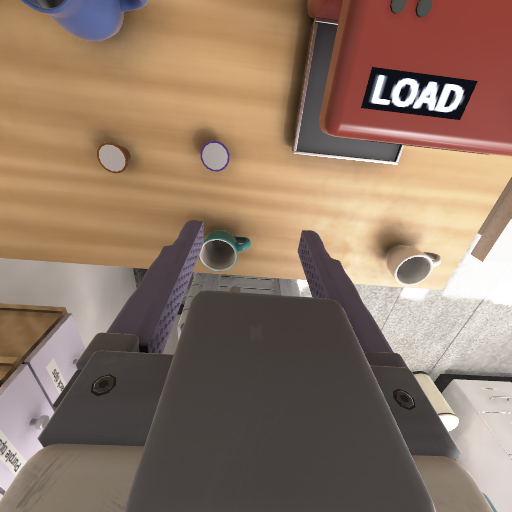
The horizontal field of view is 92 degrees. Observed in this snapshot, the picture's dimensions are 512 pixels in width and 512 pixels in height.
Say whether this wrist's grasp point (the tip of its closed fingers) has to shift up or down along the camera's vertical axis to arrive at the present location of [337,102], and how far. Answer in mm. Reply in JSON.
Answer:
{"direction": "up", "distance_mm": 89}

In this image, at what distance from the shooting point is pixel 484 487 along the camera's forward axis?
1699mm

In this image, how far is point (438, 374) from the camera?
213.1 centimetres

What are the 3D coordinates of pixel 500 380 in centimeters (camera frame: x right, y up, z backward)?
(210.1, -107.0, -212.7)

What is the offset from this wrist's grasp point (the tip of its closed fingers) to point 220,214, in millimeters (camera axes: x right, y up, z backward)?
(-56, 56, -243)

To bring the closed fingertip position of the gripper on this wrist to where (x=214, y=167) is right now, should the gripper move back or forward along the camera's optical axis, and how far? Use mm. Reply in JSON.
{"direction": "forward", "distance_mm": 178}

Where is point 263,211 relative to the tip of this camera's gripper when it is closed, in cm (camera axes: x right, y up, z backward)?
(1.5, 6.0, -24.1)

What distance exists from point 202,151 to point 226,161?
0.03 m

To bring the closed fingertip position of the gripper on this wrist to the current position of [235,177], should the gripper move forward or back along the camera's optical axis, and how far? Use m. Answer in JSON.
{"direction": "forward", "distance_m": 0.213}

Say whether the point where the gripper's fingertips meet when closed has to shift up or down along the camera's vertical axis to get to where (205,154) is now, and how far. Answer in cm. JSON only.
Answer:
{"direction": "up", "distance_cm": 12.5}

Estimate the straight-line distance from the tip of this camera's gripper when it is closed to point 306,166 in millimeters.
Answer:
253

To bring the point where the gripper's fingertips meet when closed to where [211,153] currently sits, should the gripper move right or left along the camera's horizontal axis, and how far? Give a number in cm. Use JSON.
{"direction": "left", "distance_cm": 5.8}

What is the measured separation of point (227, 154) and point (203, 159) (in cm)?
3.4

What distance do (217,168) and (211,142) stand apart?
1.33 inches

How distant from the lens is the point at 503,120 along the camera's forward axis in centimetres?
17.0

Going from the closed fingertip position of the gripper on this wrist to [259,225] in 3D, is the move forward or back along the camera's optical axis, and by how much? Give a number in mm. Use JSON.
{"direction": "forward", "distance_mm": 254}

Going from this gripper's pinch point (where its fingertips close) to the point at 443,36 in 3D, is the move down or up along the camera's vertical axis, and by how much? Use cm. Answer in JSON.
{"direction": "up", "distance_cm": 11.7}

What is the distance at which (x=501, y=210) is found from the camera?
1.413 ft

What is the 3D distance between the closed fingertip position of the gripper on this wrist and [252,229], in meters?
0.26

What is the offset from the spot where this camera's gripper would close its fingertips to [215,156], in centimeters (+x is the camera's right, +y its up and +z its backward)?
(-5.3, 12.3, -17.1)
